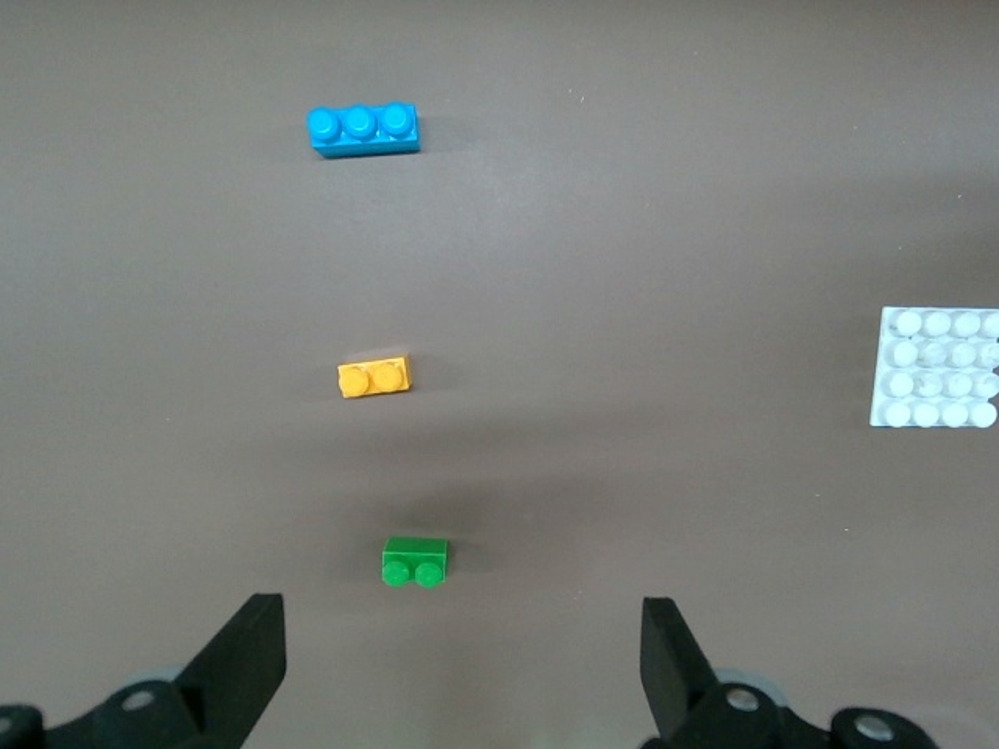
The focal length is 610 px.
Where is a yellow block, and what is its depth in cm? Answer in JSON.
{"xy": [386, 375], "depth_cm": 56.2}
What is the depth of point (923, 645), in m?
0.690
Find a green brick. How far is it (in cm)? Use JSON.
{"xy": [411, 560], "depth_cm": 59.9}
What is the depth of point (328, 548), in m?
0.632
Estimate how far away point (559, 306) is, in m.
0.607
